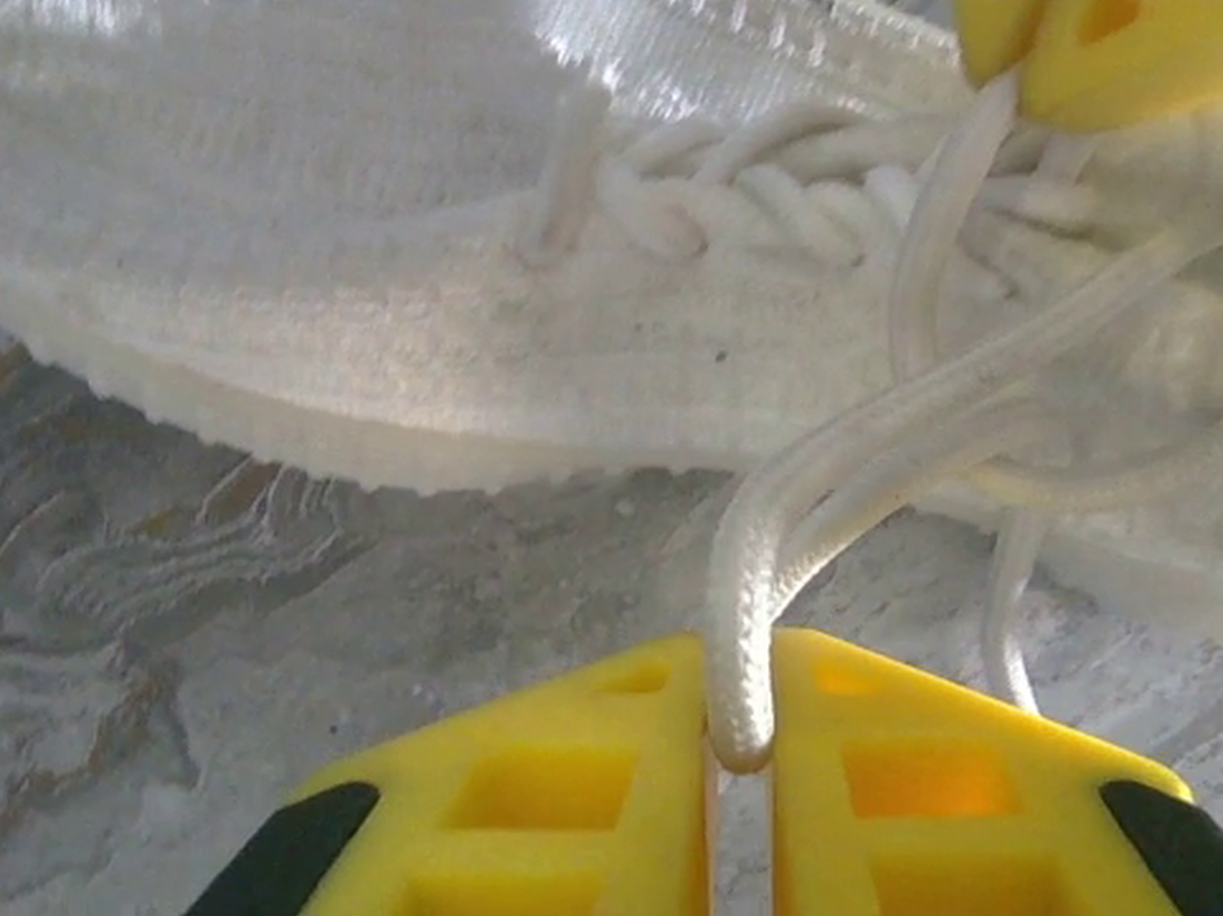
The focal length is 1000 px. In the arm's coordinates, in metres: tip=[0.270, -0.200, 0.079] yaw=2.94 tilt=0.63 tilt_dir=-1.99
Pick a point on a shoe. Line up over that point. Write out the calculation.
Shoe: pixel (422, 176)
Where the gripper would land: (674, 601)
Error right in the picture ~ -0.038 m
Error up in the picture ~ 0.060 m
Picture right, in the arm's axes = (cos(yaw), sin(yaw)) = (cos(2.94), sin(2.94)) = (-0.980, 0.200)
Picture up, in the arm's axes = (-sin(yaw), cos(yaw)) = (-0.200, -0.980)
Move = error right * picture right + error up * picture up = -0.038 * (-0.980, 0.200) + 0.060 * (-0.200, -0.980) = (0.025, -0.066) m
Goal = tip + move = (0.270, -0.200) + (0.025, -0.066) = (0.295, -0.266) m
Length of the move = sqrt(0.025**2 + (-0.066)**2) = 0.071 m
Lined up already (within 0.02 m)? 0.071 >= 0.02, so no
